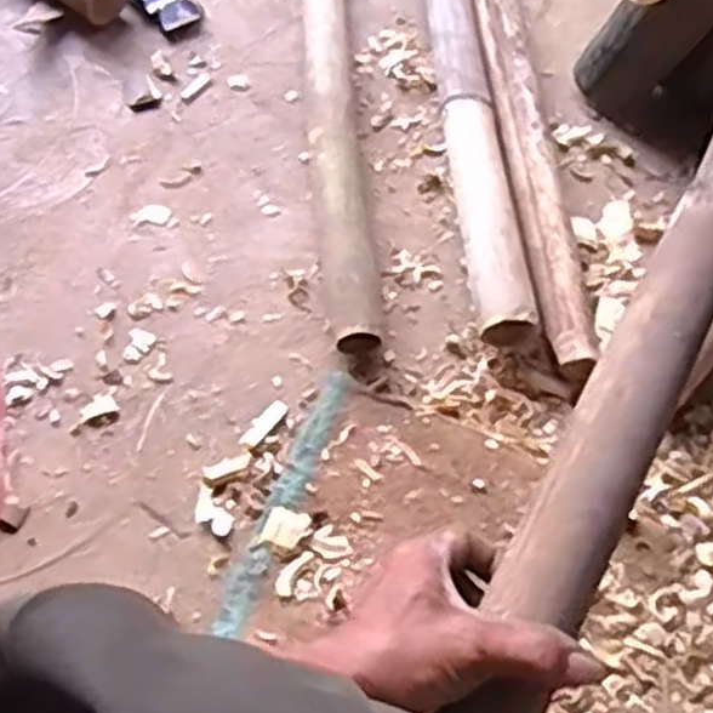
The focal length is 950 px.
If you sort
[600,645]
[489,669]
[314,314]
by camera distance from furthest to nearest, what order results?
[314,314] → [600,645] → [489,669]

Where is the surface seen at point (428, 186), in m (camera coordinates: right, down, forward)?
(0.062, -0.157, 0.869)

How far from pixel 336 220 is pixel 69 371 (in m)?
0.255

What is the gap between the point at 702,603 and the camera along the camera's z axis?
70.9 centimetres

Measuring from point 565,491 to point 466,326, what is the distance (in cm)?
27.9

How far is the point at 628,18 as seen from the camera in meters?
0.853

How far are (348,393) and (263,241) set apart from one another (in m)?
0.166

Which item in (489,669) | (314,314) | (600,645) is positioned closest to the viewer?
(489,669)

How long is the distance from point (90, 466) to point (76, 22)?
48.1 cm

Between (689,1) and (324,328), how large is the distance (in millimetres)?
405

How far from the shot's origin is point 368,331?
75.2cm

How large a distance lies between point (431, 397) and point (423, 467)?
0.063 meters

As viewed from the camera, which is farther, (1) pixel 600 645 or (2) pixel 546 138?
(2) pixel 546 138

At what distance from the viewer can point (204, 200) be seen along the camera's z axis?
2.764ft

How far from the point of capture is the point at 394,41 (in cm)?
94.9

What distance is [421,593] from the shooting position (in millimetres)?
488

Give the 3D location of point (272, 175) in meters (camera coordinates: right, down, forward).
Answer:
(-0.081, -0.171, 0.870)

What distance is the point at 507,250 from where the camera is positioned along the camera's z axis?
0.791m

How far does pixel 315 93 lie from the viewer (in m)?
0.869

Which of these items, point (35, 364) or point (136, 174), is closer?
point (35, 364)

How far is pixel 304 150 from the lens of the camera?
2.831ft

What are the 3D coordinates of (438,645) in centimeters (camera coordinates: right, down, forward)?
(3.5, 13.4, 46.7)
